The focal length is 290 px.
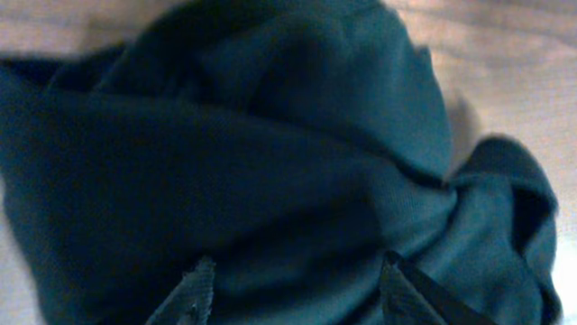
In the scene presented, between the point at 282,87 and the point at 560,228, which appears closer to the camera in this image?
the point at 282,87

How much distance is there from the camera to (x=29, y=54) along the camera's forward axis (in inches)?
4.60

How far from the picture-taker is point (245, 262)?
10.2cm

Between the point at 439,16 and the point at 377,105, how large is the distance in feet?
0.25

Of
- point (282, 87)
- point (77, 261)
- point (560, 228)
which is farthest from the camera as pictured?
point (560, 228)

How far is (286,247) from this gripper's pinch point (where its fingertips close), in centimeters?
1.1

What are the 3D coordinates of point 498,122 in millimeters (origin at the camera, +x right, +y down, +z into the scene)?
(130, -26, 182)

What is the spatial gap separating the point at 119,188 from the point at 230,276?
4.8 centimetres

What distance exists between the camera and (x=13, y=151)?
0.319 feet

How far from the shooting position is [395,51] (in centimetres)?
14.4

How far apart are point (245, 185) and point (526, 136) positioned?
0.630ft

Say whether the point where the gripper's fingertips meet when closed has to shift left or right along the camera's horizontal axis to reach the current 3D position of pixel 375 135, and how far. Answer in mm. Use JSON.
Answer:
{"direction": "right", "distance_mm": 39}

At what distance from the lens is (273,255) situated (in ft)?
0.34

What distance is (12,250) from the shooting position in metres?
0.12

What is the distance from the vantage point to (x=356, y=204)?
0.12 meters

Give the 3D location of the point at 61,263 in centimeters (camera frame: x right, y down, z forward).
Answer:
(-7.6, 3.3, 9.6)

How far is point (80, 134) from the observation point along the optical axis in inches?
3.89

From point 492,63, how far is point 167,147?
189 mm

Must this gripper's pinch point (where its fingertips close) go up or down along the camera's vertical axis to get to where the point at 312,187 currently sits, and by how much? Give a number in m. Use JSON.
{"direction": "up", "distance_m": 0.025}

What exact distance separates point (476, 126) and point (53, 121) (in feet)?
0.69

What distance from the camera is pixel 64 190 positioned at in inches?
3.79

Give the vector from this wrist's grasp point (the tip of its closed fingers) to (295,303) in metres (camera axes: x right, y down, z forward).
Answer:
(0.003, 0.016, 0.007)

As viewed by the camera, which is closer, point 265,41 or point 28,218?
point 28,218

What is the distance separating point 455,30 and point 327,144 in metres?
0.12

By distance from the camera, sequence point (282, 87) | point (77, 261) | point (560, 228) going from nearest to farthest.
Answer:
point (77, 261)
point (282, 87)
point (560, 228)

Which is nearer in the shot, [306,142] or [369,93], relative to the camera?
[306,142]

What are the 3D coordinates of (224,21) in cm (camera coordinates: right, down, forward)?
(-2.8, -6.0, 12.4)
